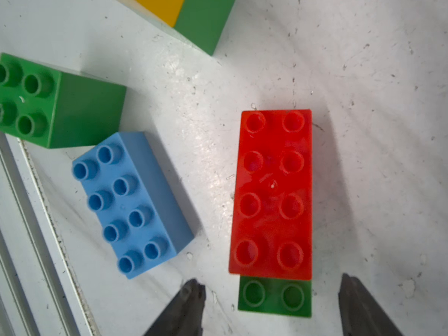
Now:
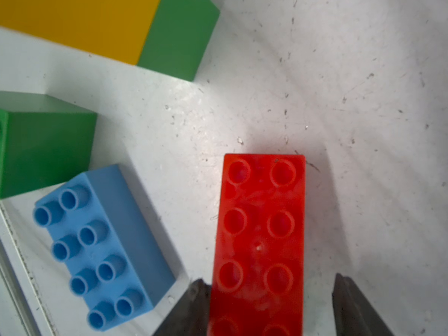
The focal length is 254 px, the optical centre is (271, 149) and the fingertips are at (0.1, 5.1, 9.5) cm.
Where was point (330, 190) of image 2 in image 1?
[333, 148]
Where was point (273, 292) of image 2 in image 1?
[287, 216]
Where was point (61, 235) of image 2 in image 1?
[95, 189]
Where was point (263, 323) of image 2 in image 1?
[278, 242]
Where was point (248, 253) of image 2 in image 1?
[265, 188]
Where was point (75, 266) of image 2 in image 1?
[106, 218]
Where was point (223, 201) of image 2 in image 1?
[242, 147]
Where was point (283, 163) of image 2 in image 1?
[293, 113]
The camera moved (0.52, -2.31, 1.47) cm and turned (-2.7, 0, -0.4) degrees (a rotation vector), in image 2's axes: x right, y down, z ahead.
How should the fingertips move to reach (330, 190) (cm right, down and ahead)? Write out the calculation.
Match in image 1: (333, 148)
Lens distortion: small
Corrected for the turn = (333, 148) rotated by (2.7, 0, 0.4) degrees = (333, 136)
Parallax in y = 136 - 190 = -54 px
Pixels from centre = 136 - 149 = -13 px
Depth = (focal length × move down - pixels from centre × move ahead) / parallax = (254 × (-2.31) - (-13) × 1.47) / (-54) = (-586.74 - (-19.11)) / (-54) = -567.63 / (-54) = 10.5 cm
Right of the camera = (x - centre x) × depth / focal length = (330 - 271) × 10.5 / 254 = 2.4 cm
Down from the camera = (y - centre y) × depth / focal length = (190 - 149) × 10.5 / 254 = 1.7 cm
From the fingertips = (right, down, depth) - fingertips = (2.4, 1.7, 10.5) - (0.1, 5.1, 9.5) = (2.3, -3.4, 1.0) cm
Is that point where the fingertips would close? no
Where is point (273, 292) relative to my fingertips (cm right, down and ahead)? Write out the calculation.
Match in image 1: (287, 216)
Lens distortion: small
Corrected for the turn = (287, 216) rotated by (2.7, 0, 0.4) degrees = (286, 203)
Parallax in y = 203 - 292 = -89 px
Pixels from centre = 203 - 149 = 54 px
Depth = (focal length × move down - pixels from centre × move ahead) / parallax = (254 × (-2.31) - 54 × 1.47) / (-89) = (-586.74 - 79.38) / (-89) = -666.12 / (-89) = 7.5 cm
Right of the camera ≈ 0.1 cm
Down from the camera ≈ 3.9 cm
From the fingertips = (right, down, depth) - fingertips = (0.1, 3.9, 7.5) - (0.1, 5.1, 9.5) = (0.0, -1.2, -2.0) cm
Is that point where the fingertips would close? no
